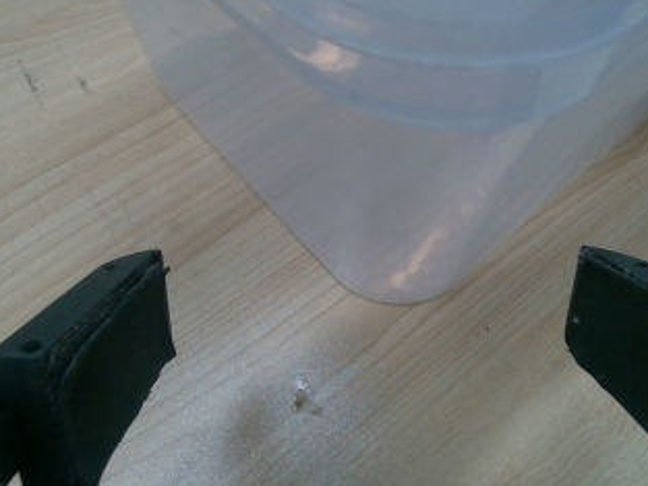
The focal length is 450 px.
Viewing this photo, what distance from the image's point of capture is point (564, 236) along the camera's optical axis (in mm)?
162

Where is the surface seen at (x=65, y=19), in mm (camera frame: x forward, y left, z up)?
(239, 140, 121)

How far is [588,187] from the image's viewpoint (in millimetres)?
173

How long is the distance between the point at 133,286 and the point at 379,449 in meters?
0.089

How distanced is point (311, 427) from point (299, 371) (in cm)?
1.7

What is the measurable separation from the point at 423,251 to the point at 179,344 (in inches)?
3.33

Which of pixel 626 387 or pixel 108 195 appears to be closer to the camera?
pixel 626 387

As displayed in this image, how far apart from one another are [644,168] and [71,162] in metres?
0.234

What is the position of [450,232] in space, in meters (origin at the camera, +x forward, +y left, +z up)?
(0.117, -0.033, 0.003)

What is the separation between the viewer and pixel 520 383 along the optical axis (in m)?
0.138

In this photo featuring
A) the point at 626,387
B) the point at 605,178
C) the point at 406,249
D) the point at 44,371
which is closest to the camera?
the point at 44,371

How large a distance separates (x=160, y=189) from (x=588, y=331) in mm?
154

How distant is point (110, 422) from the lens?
0.230ft

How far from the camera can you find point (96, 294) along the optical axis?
0.072m

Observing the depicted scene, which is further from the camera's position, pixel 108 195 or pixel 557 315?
pixel 108 195

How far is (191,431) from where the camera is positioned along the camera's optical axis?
5.28 inches

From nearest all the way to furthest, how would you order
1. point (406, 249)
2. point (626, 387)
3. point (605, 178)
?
point (626, 387) → point (406, 249) → point (605, 178)

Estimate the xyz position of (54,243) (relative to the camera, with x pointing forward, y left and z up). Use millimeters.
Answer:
(169, 102, 0)

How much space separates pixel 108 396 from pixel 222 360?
0.251ft

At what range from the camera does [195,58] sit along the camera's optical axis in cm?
14.3

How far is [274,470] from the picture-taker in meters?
0.128

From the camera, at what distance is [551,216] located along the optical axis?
0.167 m
